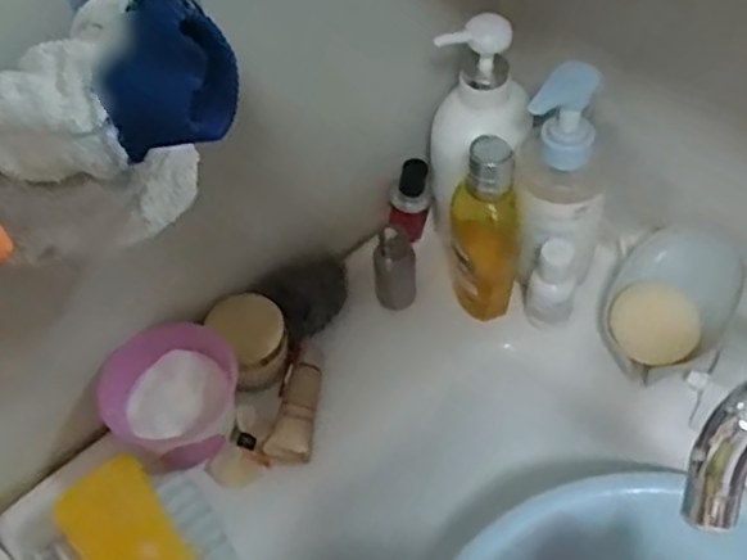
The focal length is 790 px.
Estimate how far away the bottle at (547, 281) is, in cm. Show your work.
Opposite edges: (560, 237), (541, 325)
True size ≈ 6.6 cm
Apparent size = √((560 − 541)² + (325 − 237)²) = 90 px
Distance from the camera = focal length × true size / apparent size = 790 × 6.6 / 90 = 57.9 cm
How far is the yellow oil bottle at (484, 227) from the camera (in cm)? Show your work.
Opposite edges: (484, 135), (484, 320)
True size ≈ 13.2 cm
Apparent size = 320 − 135 = 185 px
Distance from the camera = focal length × true size / apparent size = 790 × 13.2 / 185 = 56.4 cm
